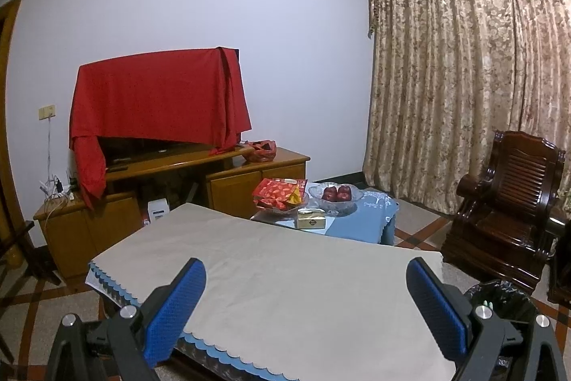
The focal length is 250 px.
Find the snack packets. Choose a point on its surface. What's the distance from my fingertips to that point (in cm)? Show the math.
Where the fingertips would meet: pixel (305, 257), depth ≈ 13.1 cm
Snack packets: pixel (280, 193), depth ≈ 115.4 cm
Ahead = object depth - fingertip depth = 115.4 - 13.1 = 102.3 cm
Right of the fingertips ≈ -12.1 cm
Down from the fingertips ≈ -3.5 cm
Total distance = √(ahead² + right² + down²) = √(102.3² + (-12.1)² + (-3.5)²) = 103.1 cm
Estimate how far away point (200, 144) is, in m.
1.540
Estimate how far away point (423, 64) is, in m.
2.149
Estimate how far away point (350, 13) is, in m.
2.251
